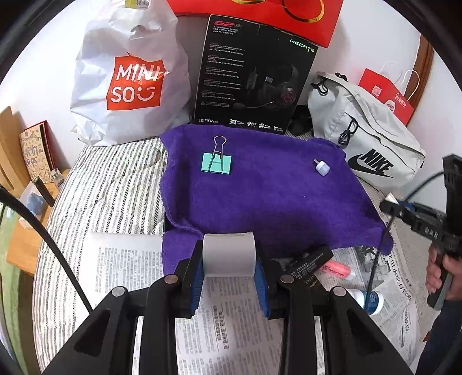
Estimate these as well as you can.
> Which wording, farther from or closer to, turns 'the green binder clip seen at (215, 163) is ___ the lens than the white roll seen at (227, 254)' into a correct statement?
Farther from.
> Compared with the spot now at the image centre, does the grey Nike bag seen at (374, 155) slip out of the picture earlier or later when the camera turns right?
Later.
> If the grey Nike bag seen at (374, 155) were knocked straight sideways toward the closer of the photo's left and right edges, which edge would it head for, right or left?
Right.
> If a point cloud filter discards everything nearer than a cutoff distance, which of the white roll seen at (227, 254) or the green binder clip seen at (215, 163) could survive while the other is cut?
The green binder clip.
